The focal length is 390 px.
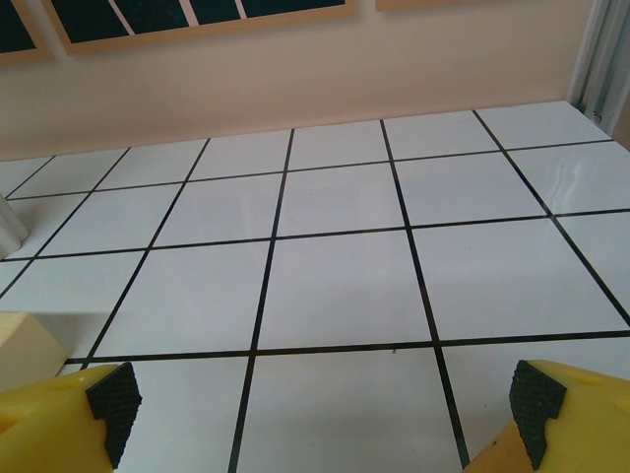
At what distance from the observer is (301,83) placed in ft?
1.469

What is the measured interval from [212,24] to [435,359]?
1.325 ft

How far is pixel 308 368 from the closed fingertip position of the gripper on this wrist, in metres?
0.116

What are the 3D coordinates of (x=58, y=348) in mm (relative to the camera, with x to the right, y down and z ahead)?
(-147, 62, 221)

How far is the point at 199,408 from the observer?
194 millimetres

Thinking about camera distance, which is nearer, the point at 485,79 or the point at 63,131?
the point at 485,79

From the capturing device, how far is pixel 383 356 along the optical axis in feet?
0.669

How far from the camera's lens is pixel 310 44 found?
42.3 cm

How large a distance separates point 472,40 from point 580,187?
216mm

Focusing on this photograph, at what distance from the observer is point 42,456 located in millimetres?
63

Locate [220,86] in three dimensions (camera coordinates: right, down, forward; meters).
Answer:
(-0.110, -0.180, 0.453)

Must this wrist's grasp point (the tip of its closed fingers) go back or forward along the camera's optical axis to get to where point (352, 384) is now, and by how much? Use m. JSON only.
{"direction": "forward", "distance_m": 0.101}

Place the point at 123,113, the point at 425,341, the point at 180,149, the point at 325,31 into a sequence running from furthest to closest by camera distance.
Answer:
the point at 123,113, the point at 180,149, the point at 325,31, the point at 425,341

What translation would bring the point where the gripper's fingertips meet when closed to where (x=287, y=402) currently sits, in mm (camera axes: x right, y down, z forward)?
(-15, 45, 98)

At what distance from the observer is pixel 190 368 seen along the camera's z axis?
0.213 meters

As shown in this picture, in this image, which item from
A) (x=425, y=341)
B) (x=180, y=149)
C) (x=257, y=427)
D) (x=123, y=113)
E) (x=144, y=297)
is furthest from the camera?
(x=123, y=113)

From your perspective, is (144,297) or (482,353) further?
(144,297)

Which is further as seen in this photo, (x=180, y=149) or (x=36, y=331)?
(x=180, y=149)

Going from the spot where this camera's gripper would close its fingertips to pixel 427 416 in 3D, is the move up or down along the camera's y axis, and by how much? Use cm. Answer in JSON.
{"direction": "down", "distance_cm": 4.6}

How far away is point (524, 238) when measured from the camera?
0.258 meters

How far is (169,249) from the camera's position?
0.298 meters

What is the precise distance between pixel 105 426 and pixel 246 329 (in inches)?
5.85

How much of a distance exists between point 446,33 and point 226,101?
0.257 m

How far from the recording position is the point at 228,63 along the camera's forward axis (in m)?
0.438

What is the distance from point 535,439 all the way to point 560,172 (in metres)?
0.290

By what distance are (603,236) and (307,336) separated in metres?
0.203

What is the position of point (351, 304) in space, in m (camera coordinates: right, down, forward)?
(0.022, 0.038, 0.234)
